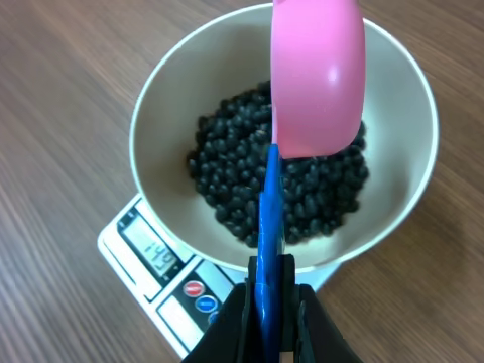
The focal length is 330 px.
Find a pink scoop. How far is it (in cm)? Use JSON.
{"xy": [317, 25], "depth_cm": 11.5}
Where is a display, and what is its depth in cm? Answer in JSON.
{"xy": [153, 250], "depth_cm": 24.9}
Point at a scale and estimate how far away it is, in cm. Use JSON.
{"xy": [180, 286], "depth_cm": 23.6}
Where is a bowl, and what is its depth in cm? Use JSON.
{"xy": [214, 66], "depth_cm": 22.6}
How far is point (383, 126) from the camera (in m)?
0.219
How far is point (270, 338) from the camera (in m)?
0.079
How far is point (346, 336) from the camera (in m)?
0.230
